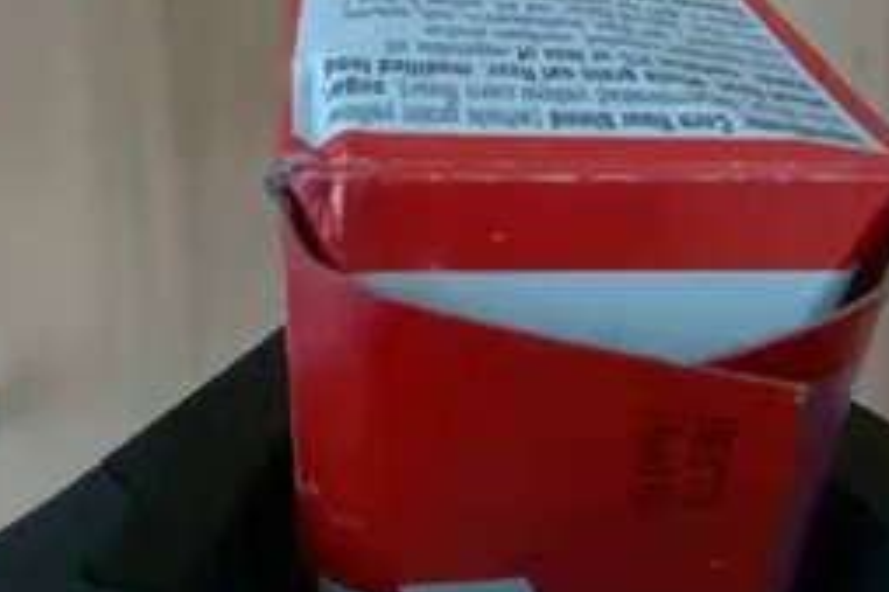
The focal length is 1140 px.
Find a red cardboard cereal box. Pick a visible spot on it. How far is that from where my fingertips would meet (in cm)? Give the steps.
Where the fingertips would meet: at (514, 379), depth ≈ 11.0 cm
Red cardboard cereal box: at (607, 204), depth ≈ 6.0 cm
Ahead = object depth - fingertip depth = 6.0 - 11.0 = -5.0 cm
Right of the fingertips ≈ 0.0 cm
Down from the fingertips ≈ -1.8 cm
Straight-line distance = √(ahead² + right² + down²) = √((-5.0)² + 0.0² + (-1.8)²) = 5.3 cm
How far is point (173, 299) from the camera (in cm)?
23.8
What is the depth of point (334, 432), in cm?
6.7
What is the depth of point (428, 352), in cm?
6.3
